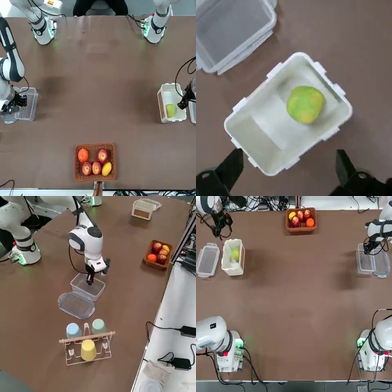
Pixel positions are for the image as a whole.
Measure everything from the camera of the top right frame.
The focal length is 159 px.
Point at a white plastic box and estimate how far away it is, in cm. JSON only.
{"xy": [264, 84], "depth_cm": 29.2}
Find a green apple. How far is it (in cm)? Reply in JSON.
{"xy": [305, 104], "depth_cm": 33.2}
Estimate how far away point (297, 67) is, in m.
0.363
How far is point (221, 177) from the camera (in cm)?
10.6
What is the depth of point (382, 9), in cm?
34.0
